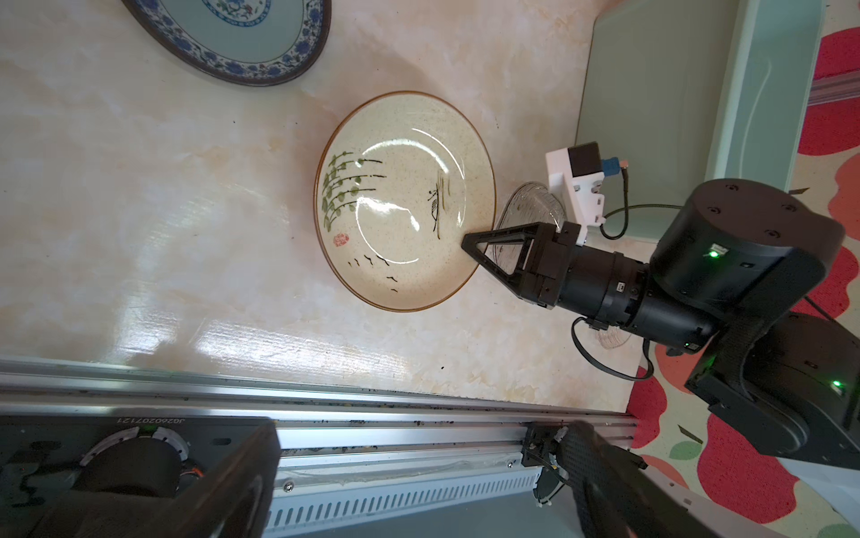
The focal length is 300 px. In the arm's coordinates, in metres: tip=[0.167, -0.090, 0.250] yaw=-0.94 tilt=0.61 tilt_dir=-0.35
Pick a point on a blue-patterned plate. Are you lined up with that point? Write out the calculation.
Blue-patterned plate: at (255, 41)
Going straight down, the gripper lands at: (298, 286)
Error right in the picture ≈ -0.024 m
Error up in the picture ≈ 0.201 m
Picture right, in the arm's axes = (cos(yaw), sin(yaw)) = (cos(-0.94), sin(-0.94)) = (0.590, -0.808)
Picture up, in the arm's axes = (-sin(yaw), cos(yaw)) = (0.808, 0.590)
Move = error right × picture right + error up × picture up = -0.024 × (0.590, -0.808) + 0.201 × (0.808, 0.590) = (0.148, 0.138) m
Target = tip + move = (0.167, -0.090) + (0.148, 0.138) = (0.315, 0.048) m
Length of the move = √(0.148² + 0.138²) = 0.202 m
Lined up (within 0.02 m)? 0.202 ≥ 0.02, so no
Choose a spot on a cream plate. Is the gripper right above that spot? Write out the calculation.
Cream plate: at (404, 189)
Going straight down, the gripper lands at: (298, 286)
Error right in the picture ≈ 0.105 m
Error up in the picture ≈ 0.091 m
Picture right, in the arm's axes = (cos(yaw), sin(yaw)) = (cos(-0.94), sin(-0.94)) = (0.590, -0.808)
Picture up, in the arm's axes = (-sin(yaw), cos(yaw)) = (0.808, 0.590)
Move = error right × picture right + error up × picture up = 0.105 × (0.590, -0.808) + 0.091 × (0.808, 0.590) = (0.135, -0.031) m
Target = tip + move = (0.167, -0.090) + (0.135, -0.031) = (0.302, -0.121) m
Length of the move = √(0.135² + (-0.031)²) = 0.139 m
Lined up (within 0.02 m)? 0.139 ≥ 0.02, so no
